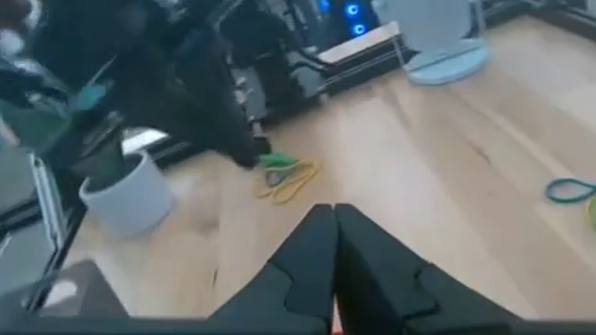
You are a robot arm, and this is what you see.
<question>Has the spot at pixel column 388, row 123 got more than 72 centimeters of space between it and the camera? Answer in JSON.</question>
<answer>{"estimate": false}</answer>
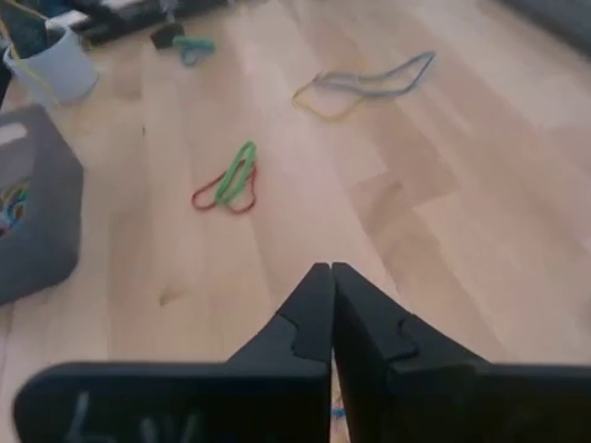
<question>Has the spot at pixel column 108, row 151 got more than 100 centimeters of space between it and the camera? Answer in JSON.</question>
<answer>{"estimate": false}</answer>
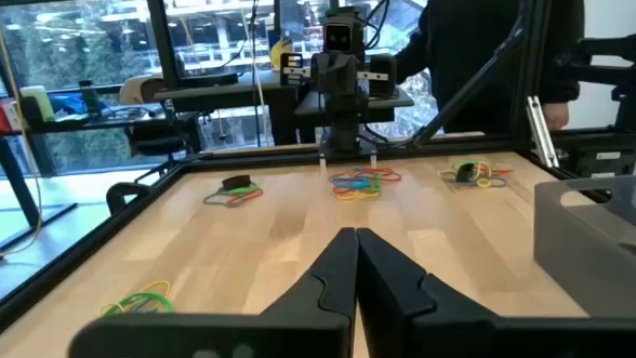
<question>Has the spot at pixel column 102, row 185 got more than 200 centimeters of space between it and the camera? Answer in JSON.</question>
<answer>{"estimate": true}</answer>
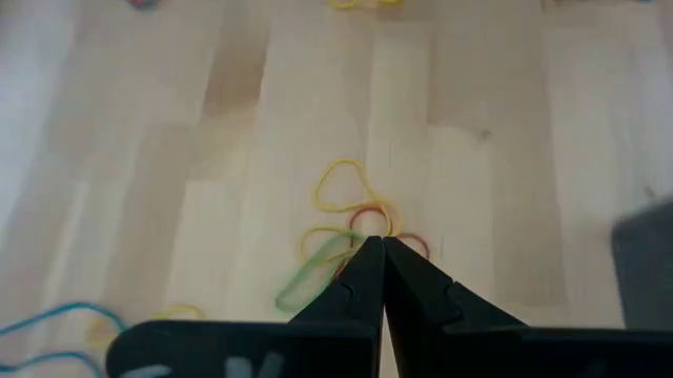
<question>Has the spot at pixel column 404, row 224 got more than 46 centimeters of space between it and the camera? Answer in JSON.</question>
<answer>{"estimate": false}</answer>
